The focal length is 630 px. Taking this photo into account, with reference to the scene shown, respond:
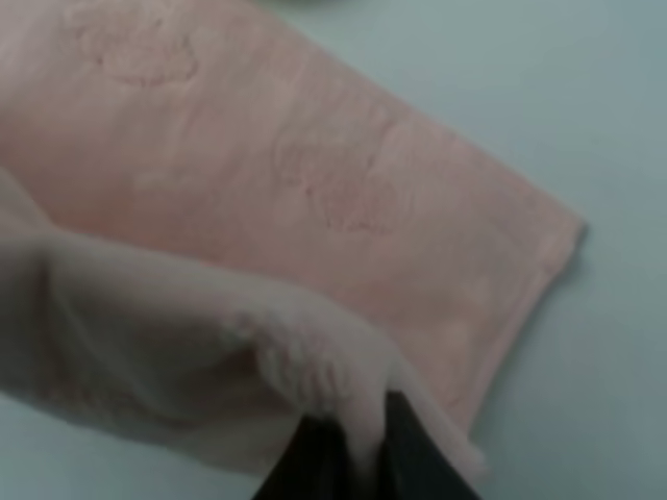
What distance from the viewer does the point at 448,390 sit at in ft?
0.68

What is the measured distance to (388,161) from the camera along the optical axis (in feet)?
0.70

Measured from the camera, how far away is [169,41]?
0.689 feet

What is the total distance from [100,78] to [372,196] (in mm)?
97

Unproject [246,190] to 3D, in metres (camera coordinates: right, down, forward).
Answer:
(-0.028, -0.021, 0.207)

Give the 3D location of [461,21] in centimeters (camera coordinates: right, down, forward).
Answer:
(4.6, -8.4, 22.7)

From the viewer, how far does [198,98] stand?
20.9cm

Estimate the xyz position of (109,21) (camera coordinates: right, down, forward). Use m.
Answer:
(-0.073, -0.077, 0.209)

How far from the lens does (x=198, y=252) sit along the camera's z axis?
0.20 metres

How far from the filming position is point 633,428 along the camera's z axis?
220mm

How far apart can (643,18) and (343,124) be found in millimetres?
124

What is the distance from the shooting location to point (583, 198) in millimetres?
226

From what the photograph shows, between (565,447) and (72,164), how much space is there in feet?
0.62

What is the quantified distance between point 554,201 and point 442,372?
7.4cm

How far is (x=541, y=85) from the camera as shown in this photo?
22.9 centimetres

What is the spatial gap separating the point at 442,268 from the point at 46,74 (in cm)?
14.4

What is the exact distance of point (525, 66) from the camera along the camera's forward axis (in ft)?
0.75

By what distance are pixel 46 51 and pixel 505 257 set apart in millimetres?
167
